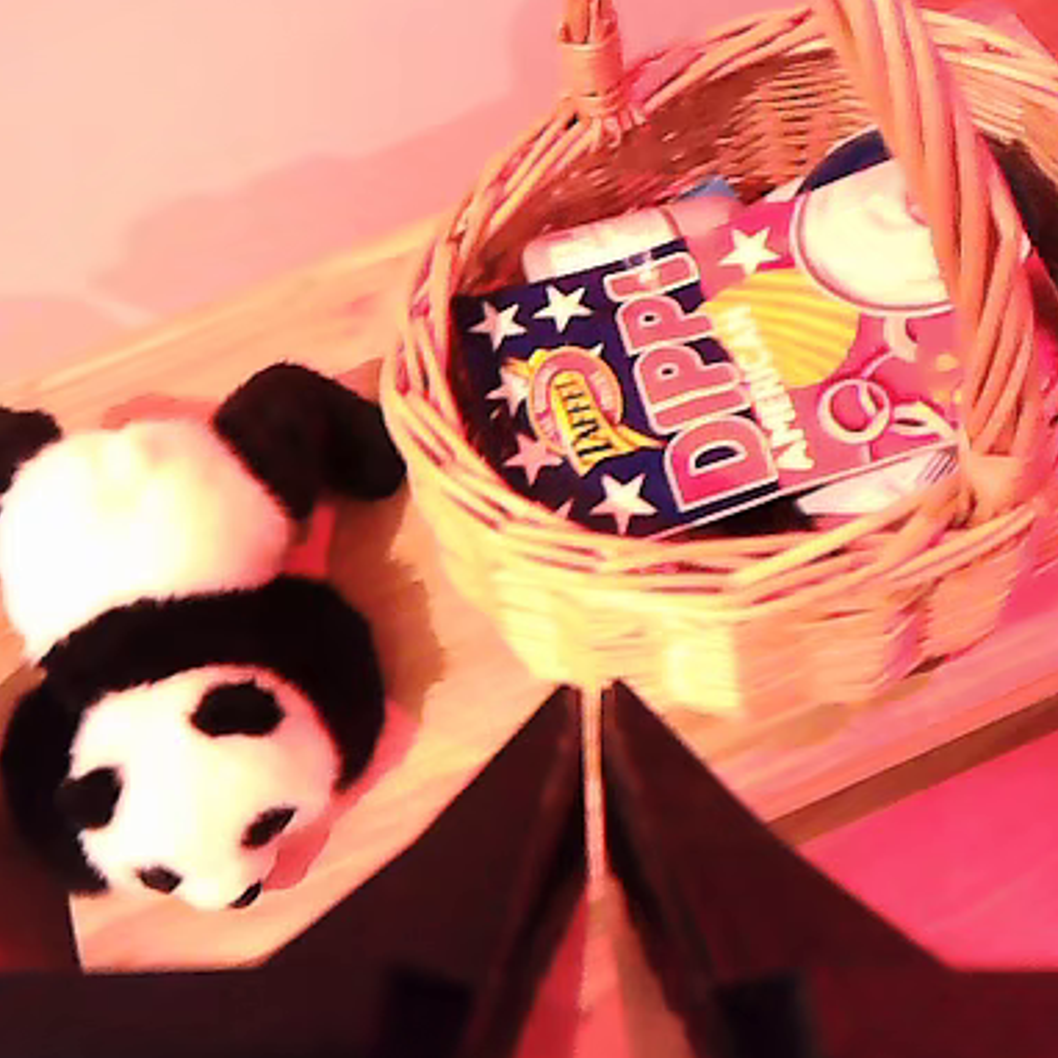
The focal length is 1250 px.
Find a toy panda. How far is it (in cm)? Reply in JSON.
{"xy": [206, 710], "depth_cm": 36.0}
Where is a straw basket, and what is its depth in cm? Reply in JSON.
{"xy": [740, 621], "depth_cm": 29.0}
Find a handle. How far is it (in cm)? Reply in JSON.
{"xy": [871, 20], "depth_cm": 20.3}
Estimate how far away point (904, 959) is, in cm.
8.0
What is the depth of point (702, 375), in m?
0.35
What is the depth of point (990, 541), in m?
0.29
